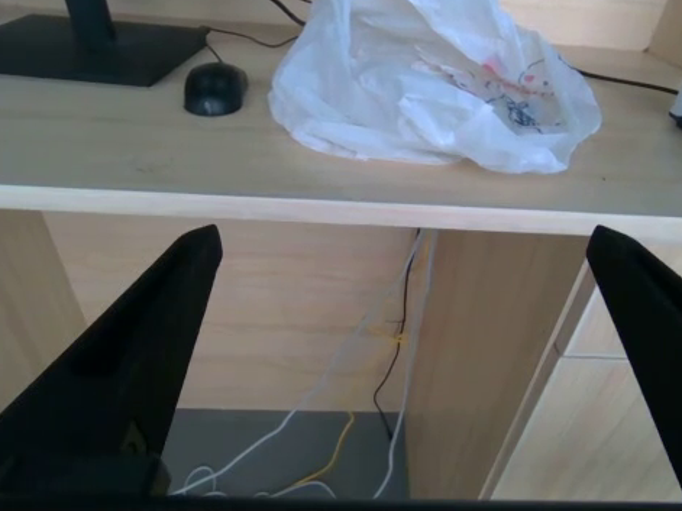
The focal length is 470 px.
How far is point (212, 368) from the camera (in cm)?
113.1
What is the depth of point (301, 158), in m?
0.359
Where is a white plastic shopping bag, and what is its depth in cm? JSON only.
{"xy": [416, 77], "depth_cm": 30.4}
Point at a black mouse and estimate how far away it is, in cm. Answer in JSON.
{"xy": [213, 89], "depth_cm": 41.4}
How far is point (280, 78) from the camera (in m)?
0.399
